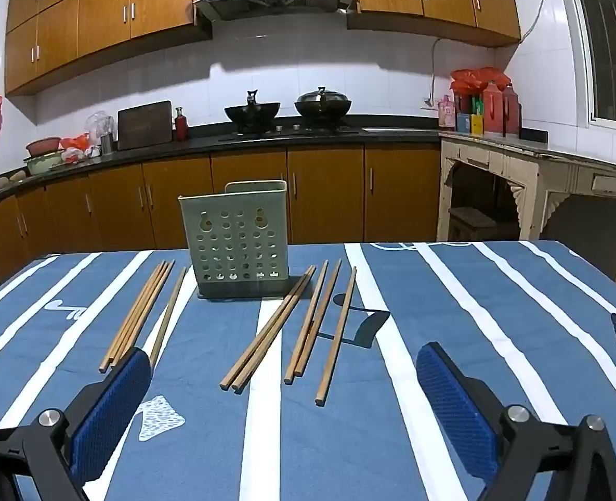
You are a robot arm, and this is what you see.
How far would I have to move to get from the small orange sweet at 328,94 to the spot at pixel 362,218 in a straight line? not in this picture
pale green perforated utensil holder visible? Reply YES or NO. YES
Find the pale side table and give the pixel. 544,188
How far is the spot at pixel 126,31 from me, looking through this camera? 135 centimetres
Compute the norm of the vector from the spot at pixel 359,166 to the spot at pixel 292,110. 73 centimetres
